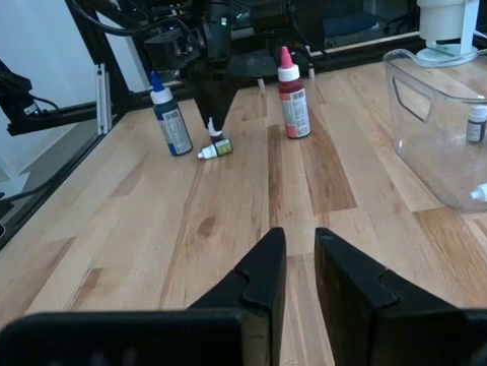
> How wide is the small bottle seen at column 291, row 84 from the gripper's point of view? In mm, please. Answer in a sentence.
I'd say 32 mm.
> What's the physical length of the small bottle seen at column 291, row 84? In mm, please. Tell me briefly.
Around 119 mm long.
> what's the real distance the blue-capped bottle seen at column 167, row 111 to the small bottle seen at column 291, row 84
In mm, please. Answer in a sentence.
They're about 176 mm apart.
